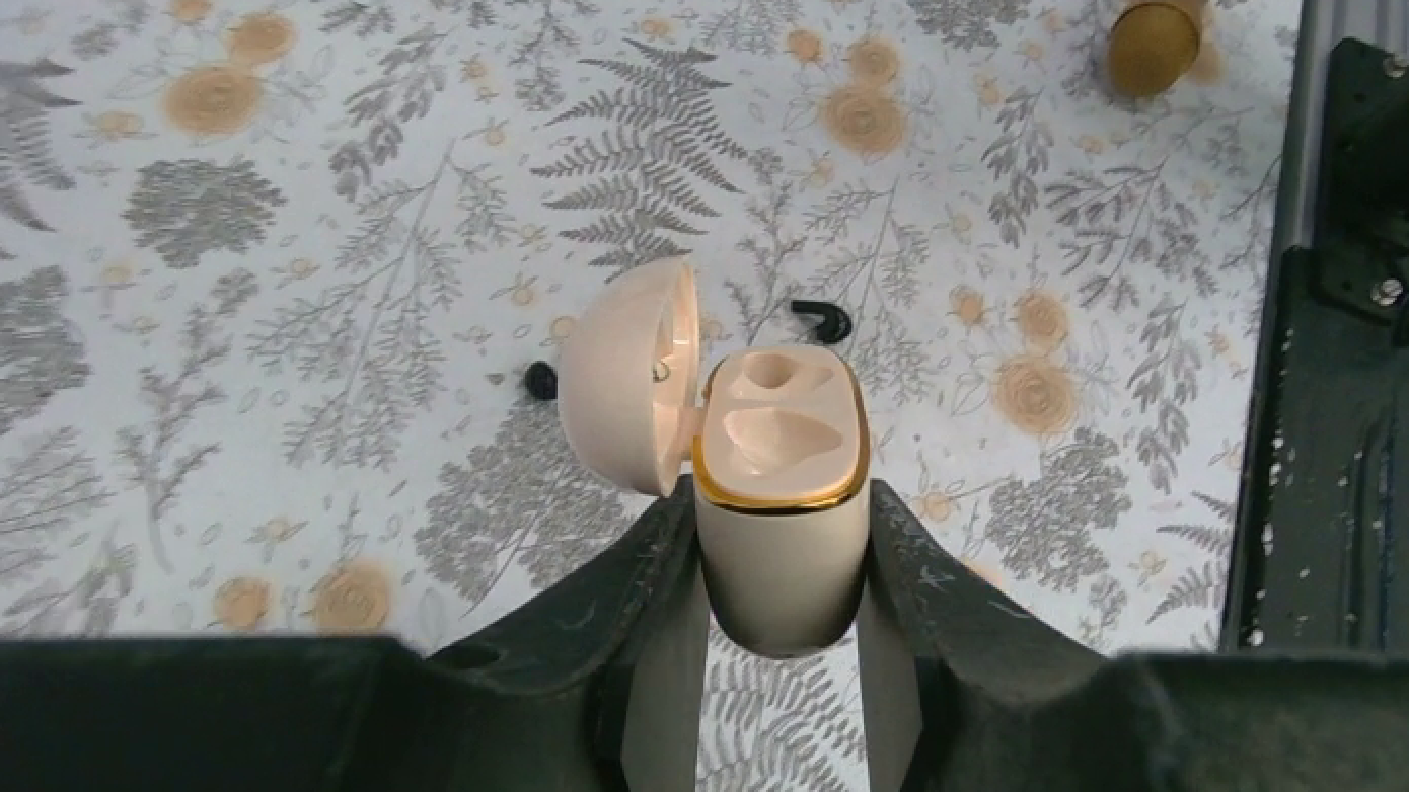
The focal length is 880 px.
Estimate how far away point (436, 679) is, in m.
0.04
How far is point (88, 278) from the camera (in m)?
0.36
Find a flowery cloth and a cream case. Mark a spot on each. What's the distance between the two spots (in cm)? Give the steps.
Flowery cloth: at (333, 120), depth ≈ 41.1 cm
Cream case: at (769, 438), depth ≈ 11.3 cm
Gap across the image ≈ 25.4 cm
Depth gap = 41.1 - 11.3 = 29.8 cm
Total distance = √(gap across the image² + depth gap²) = √(25.4² + 29.8²) = 39.2 cm
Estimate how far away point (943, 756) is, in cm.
6.5
